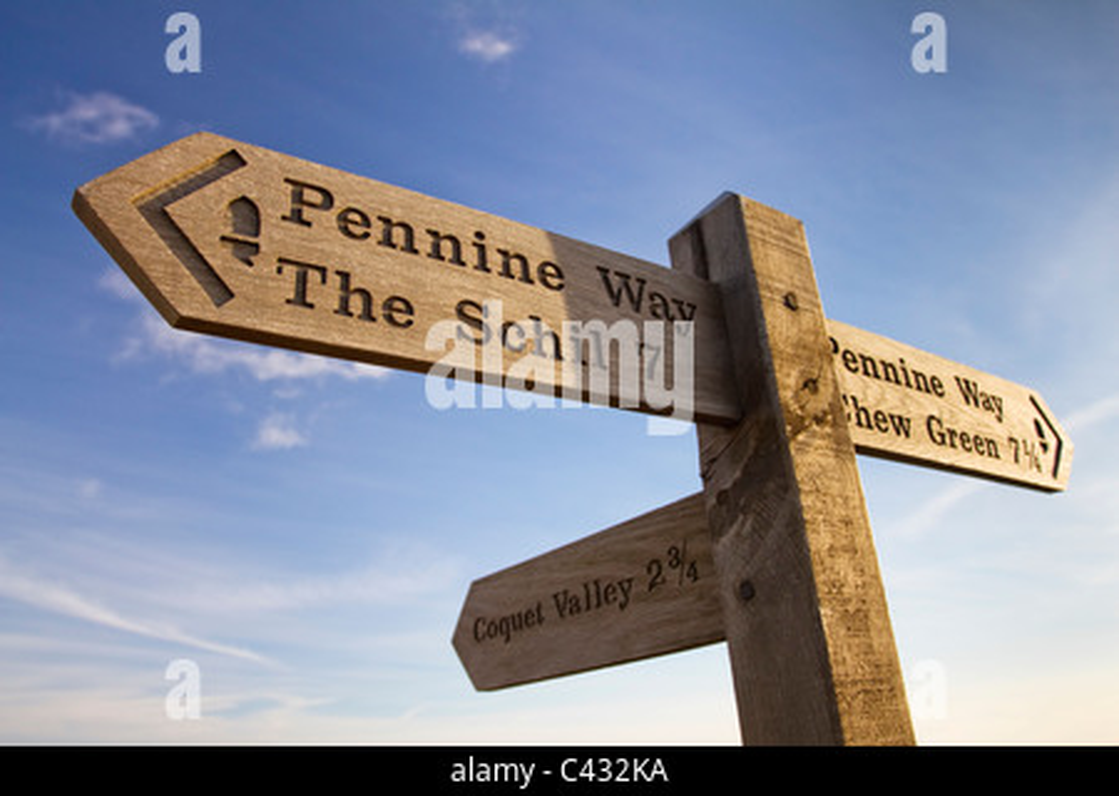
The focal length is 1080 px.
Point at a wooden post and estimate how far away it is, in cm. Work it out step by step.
Location: (789, 503)
Edge pixels: (739, 200), (829, 742)
Apparent size = sqrt((829 - 739)**2 + (742 - 200)**2) = 549 px
Actual size ~ 55.0 cm
Distance from the camera = focal length * actual size / apparent size = 1080 * 55.0 / 549 = 108.2 cm
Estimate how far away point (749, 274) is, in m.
1.159
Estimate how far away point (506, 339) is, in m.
0.993
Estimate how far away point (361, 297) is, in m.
0.941
